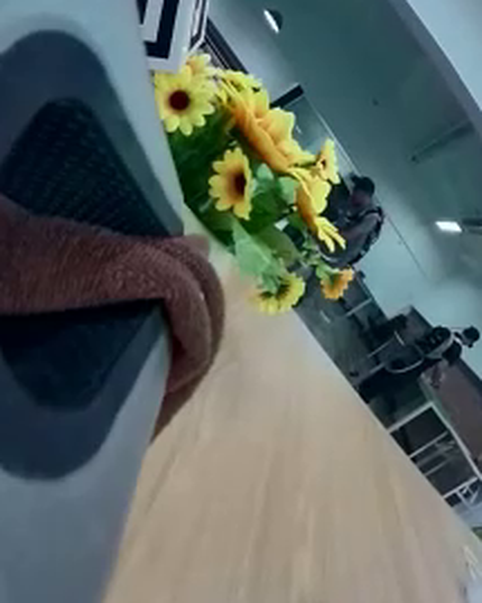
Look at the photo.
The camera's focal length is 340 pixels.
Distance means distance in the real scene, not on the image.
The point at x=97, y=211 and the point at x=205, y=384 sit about 8.1 inches from each other.
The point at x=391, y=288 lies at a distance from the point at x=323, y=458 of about 220.9 inches.
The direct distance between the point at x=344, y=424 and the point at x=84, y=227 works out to 19.3 inches.
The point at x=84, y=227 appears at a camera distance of 4.0 inches.
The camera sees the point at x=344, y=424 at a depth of 19.5 inches.
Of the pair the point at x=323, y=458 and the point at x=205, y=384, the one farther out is the point at x=323, y=458.
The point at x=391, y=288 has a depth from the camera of 212.5 inches.
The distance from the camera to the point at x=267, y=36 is 194.4 inches.
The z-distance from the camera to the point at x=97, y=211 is 3.9 inches.
